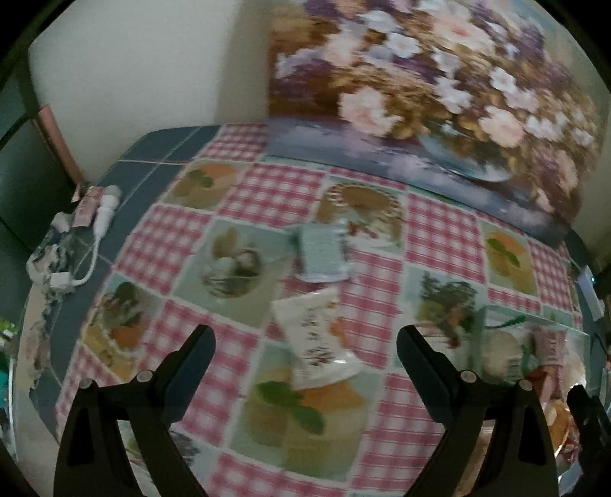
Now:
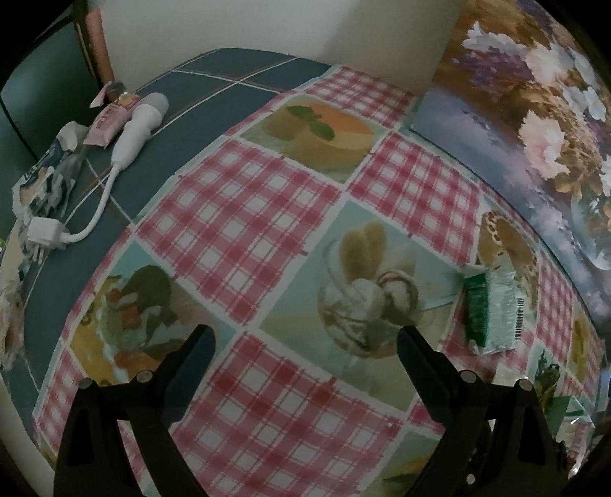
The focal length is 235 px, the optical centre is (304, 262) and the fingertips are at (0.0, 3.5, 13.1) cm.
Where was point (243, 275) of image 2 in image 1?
[166, 272]
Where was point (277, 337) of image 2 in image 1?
[182, 297]
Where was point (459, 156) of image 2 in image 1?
[309, 157]
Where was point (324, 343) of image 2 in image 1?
[204, 295]
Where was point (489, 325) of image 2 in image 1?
[306, 259]
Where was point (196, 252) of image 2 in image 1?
[144, 269]
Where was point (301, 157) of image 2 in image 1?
[193, 203]
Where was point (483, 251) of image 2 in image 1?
[322, 215]
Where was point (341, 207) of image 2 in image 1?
[212, 223]
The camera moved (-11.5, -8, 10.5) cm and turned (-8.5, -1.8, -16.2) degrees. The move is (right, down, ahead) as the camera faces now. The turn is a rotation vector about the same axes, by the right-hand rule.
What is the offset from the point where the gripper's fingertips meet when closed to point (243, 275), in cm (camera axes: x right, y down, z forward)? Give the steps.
In image 1: (166, 272)
Lens distortion: too large to triangulate
Depth by eye: about 14.9 cm
Right of the camera = (x - centre x) * depth / focal length = (243 - 304) * 14.9 / 235 = -3.9 cm
Down from the camera = (y - centre y) * depth / focal length = (275 - 262) * 14.9 / 235 = 0.8 cm
From the fingertips = (right, down, depth) - fingertips = (-3.9, 0.8, 14.9) - (0.0, 3.5, 13.1) = (-3.9, -2.7, 1.8) cm
Would the fingertips close on that exact spot? no
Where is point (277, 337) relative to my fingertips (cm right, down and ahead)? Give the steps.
In image 1: (182, 297)
Lens distortion: large, but it mostly cancels out here
Corrected for the turn = (182, 297) rotated by (8.5, 1.8, 16.2) degrees = (191, 228)
Shift in y = 228 - 337 = -109 px
Pixels from centre = 228 - 262 = -34 px
Depth = (focal length * move down - pixels from centre * move ahead) / shift = (235 * (-8) - (-34) * 10.5) / (-109) = (-1880 - (-357)) / (-109) = -1523 / (-109) = 14.0 cm
Right of the camera: about -1.7 cm
Down from the camera: about 4.6 cm
From the fingertips = (right, down, depth) - fingertips = (-1.7, 4.6, 14.0) - (0.0, 3.5, 13.1) = (-1.7, 1.1, 0.9) cm
Would the fingertips close on that exact spot? maybe
